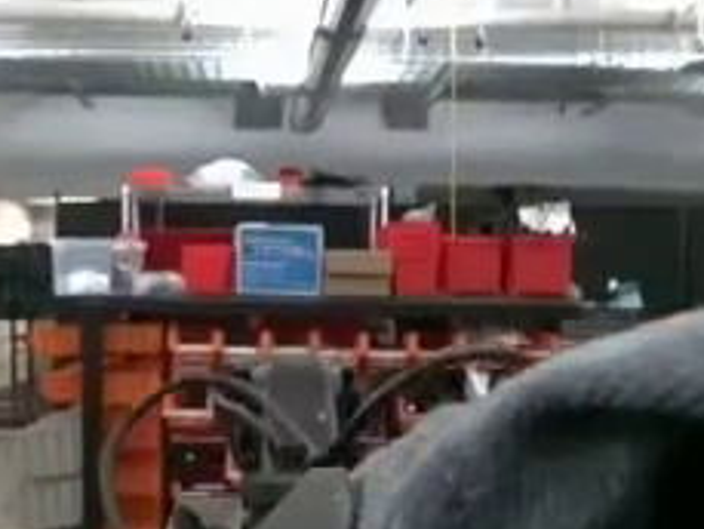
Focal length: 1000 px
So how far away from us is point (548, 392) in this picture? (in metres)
~0.086 m
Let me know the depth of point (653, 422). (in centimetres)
~8.6 cm
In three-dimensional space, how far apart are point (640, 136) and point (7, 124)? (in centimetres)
~320.4 cm
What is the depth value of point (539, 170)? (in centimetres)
~508.2 cm
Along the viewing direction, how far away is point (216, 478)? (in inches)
~89.3 in
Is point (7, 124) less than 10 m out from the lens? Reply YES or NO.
YES
